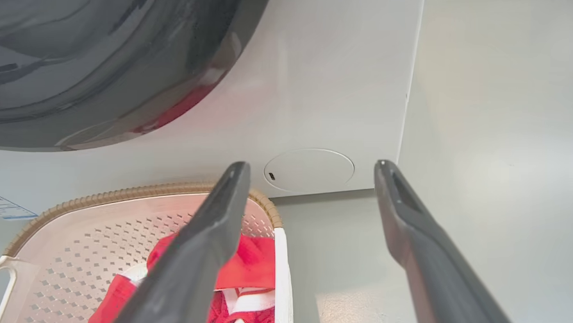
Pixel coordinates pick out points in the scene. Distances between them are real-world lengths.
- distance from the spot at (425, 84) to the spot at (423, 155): 17 cm.
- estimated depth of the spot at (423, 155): 48 cm.
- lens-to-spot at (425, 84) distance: 58 cm.
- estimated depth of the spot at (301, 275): 42 cm.
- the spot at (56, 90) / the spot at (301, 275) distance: 32 cm.
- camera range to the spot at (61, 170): 40 cm.
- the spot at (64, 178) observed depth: 41 cm.
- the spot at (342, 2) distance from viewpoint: 23 cm.
